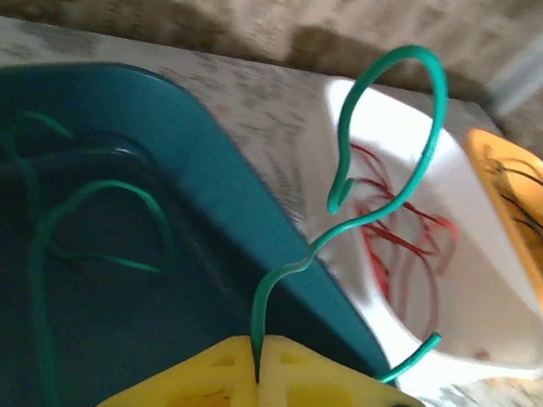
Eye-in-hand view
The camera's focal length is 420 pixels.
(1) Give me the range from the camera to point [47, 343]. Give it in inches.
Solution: Close to 7.4 inches.
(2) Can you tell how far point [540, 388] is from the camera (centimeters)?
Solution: It's roughly 36.4 centimeters from the lens.
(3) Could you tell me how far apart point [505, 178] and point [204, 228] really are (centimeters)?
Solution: Looks like 39.9 centimeters.
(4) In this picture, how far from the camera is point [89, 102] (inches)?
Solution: 9.1 inches or so.
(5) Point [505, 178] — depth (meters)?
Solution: About 0.505 meters from the camera.
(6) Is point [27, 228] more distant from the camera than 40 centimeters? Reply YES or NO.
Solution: NO
